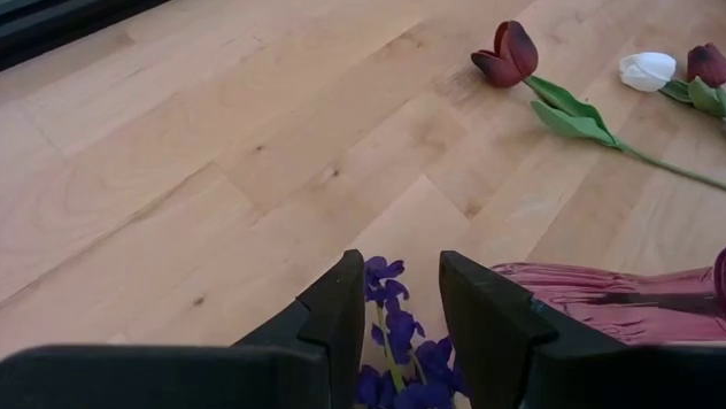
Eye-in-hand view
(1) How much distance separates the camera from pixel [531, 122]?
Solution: 30.6cm
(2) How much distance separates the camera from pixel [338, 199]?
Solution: 24.0cm
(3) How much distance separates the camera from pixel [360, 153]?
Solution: 25.5cm
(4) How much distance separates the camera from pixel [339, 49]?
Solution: 28.1cm
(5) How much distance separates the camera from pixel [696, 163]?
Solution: 34.2cm
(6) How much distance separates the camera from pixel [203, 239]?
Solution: 21.1cm
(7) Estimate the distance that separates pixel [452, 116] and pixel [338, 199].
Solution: 11.6cm
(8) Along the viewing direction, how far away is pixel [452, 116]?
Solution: 28.7cm
